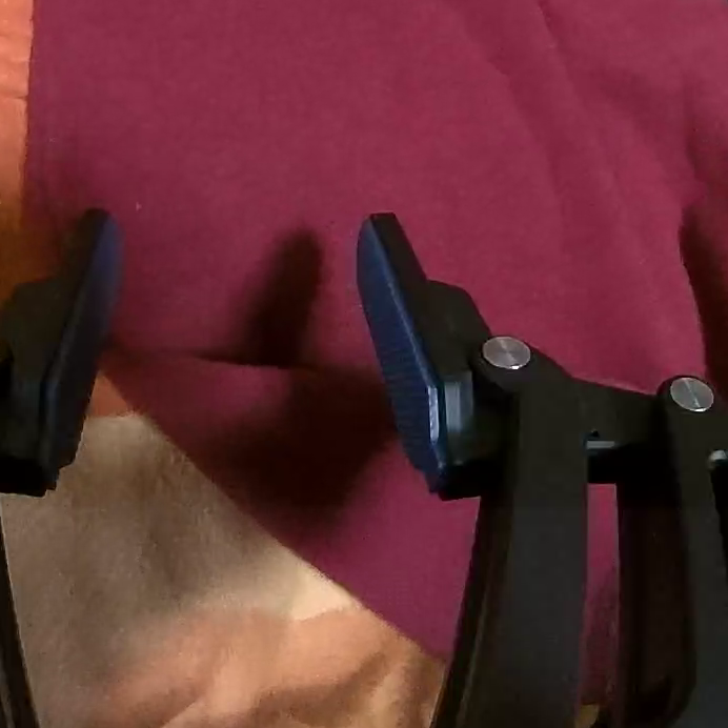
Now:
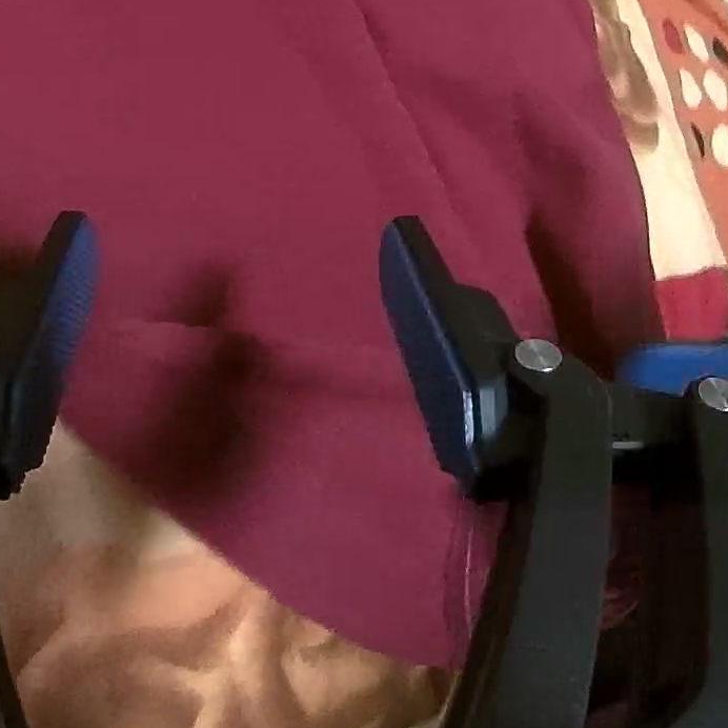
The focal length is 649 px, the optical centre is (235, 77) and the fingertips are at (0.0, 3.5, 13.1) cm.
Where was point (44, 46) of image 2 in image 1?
[186, 21]
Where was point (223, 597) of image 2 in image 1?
[369, 652]
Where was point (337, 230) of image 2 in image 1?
[508, 226]
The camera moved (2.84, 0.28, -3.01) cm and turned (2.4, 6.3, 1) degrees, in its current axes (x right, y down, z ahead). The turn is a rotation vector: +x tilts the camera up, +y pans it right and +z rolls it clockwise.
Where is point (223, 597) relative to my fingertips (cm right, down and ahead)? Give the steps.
Same point in image 1: (369, 652)
Lens distortion: too large to triangulate
Depth by eye ≈ 14.1 cm
Right of the camera ≈ -0.3 cm
Down from the camera ≈ 14.9 cm
Offset = (right, down, depth) - fingertips = (-0.3, 14.9, 14.1) - (0.0, 3.5, 13.1) = (-0.3, 11.4, 1.0) cm
Is that point where the fingertips would close? no
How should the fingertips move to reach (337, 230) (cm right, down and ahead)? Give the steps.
Same point in image 1: (508, 226)
Lens distortion: too large to triangulate
Depth by eye ≈ 20.6 cm
Right of the camera ≈ 3.3 cm
Down from the camera ≈ 5.0 cm
Offset = (right, down, depth) - fingertips = (3.3, 5.0, 20.6) - (0.0, 3.5, 13.1) = (3.3, 1.5, 7.5) cm
Is that point where the fingertips would close? no
